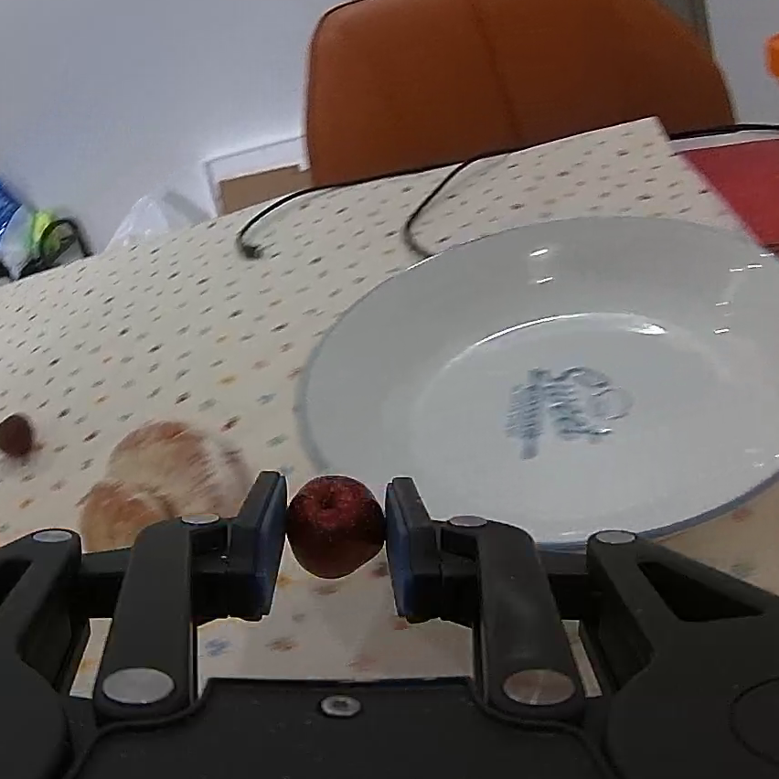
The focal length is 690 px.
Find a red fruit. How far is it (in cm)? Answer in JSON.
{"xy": [336, 526], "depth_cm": 12.1}
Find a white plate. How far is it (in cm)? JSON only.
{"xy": [733, 309], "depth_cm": 24.8}
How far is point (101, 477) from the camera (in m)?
0.311
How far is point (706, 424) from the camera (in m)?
0.220
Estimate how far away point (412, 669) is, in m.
0.182
